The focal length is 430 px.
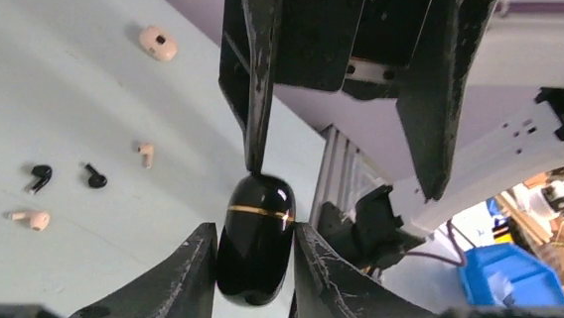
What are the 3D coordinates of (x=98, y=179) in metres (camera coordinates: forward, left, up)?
(0.431, 0.190, -0.022)

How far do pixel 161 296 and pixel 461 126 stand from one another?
0.80 metres

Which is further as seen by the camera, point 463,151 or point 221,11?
point 221,11

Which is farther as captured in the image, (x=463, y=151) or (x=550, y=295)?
(x=550, y=295)

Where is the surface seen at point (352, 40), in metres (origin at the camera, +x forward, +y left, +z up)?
(0.199, -0.032, 0.054)

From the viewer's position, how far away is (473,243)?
102.2 centimetres

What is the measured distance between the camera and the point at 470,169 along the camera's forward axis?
468mm

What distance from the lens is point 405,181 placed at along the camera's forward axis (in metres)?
0.54

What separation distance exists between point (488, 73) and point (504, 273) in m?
0.73

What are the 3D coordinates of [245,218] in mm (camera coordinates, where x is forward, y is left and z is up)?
(128, 11, -18)

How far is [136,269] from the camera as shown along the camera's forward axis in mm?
415

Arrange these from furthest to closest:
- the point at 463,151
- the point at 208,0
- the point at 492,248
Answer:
the point at 492,248 > the point at 208,0 > the point at 463,151

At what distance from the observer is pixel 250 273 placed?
0.413 ft

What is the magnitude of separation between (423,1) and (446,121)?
71 mm

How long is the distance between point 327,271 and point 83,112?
0.45 m

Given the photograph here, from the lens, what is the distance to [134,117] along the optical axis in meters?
0.52

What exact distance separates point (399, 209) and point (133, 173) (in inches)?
12.49

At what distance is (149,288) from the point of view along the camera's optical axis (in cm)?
8.6

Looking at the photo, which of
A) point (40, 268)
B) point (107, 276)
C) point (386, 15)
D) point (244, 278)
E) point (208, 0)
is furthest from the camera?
point (208, 0)

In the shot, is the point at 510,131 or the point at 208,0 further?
the point at 208,0

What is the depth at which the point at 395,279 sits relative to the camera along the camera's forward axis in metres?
0.71

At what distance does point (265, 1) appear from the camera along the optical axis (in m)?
0.15

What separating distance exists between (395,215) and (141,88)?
362 millimetres
